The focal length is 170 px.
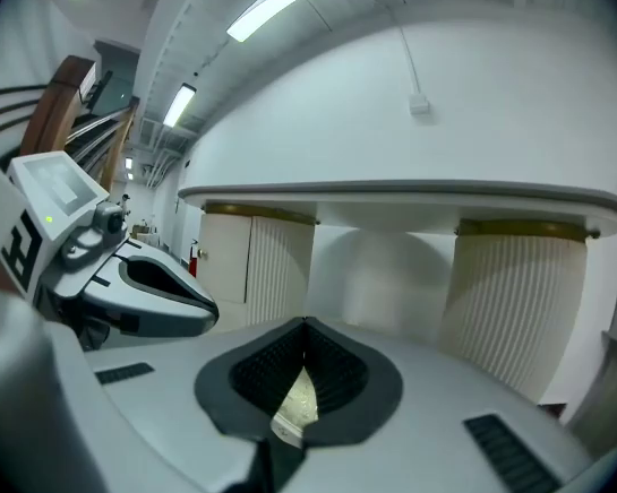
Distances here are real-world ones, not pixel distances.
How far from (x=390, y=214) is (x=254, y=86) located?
7.399ft

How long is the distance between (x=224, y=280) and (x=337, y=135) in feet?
2.899

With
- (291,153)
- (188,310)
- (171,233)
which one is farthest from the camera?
(171,233)

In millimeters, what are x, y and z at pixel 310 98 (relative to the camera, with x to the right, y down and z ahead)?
(16, -1007, 929)

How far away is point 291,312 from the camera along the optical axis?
50.6cm

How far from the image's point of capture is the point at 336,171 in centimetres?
81.3

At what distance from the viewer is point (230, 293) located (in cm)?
42.1

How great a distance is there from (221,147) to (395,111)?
191.3 centimetres

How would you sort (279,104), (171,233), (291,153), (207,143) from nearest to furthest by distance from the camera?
(291,153), (279,104), (207,143), (171,233)

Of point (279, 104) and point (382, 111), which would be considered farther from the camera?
point (279, 104)

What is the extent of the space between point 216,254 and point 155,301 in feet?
1.152

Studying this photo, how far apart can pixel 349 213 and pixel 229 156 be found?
1.751m

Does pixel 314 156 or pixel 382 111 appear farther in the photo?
pixel 314 156

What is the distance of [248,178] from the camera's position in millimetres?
1292

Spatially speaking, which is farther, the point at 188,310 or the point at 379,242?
the point at 379,242

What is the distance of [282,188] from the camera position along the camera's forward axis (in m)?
0.278

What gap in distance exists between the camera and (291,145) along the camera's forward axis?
101.1 centimetres

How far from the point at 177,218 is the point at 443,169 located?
3.802m

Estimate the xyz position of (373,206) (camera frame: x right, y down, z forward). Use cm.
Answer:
(10.3, -6.4, 25.8)

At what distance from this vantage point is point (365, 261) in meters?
0.728

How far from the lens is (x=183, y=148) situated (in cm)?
313.3

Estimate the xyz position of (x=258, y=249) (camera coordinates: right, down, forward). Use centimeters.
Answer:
(-12.6, 0.8, 42.3)

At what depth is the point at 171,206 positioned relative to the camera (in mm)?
3249
